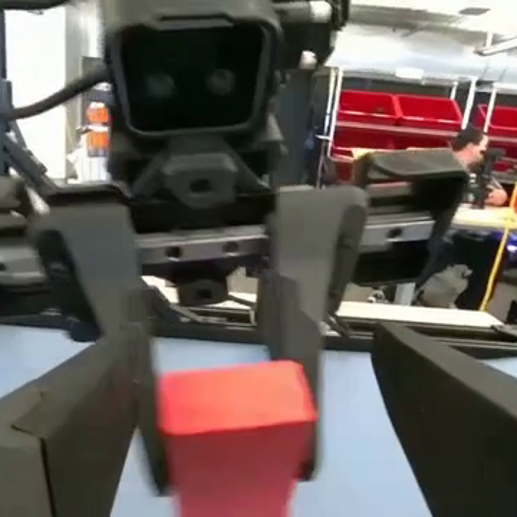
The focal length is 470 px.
Query: How far would the fingers have to move in a straight line to touch the smooth red triangular block? (Unit: cm) Answer in JSON.
Result: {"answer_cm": 1.8}
